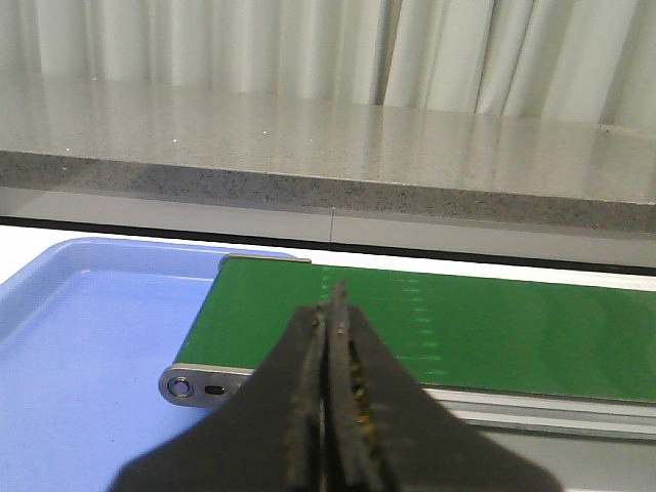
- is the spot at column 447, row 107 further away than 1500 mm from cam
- no
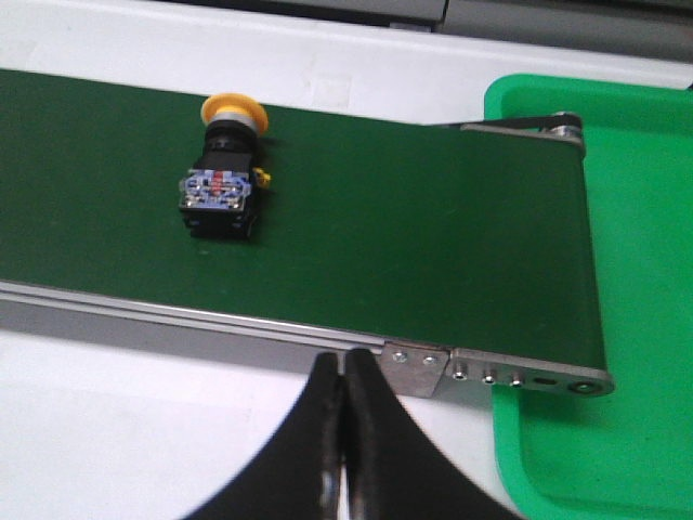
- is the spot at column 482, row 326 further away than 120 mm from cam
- yes
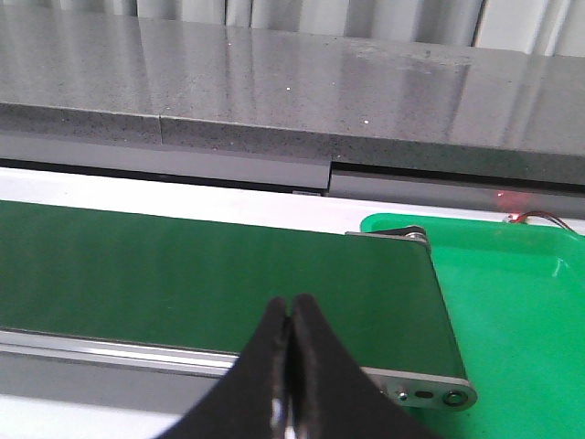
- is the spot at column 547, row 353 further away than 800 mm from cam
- no
